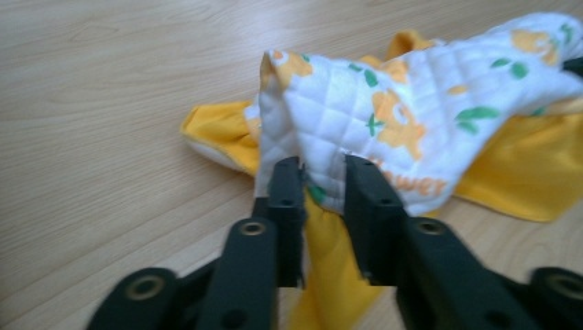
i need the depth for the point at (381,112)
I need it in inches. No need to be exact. 4
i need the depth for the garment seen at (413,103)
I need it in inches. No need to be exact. 5
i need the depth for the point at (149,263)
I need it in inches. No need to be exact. 5
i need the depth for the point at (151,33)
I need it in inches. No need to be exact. 9
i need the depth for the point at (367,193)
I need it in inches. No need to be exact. 3
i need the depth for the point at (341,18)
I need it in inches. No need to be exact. 10
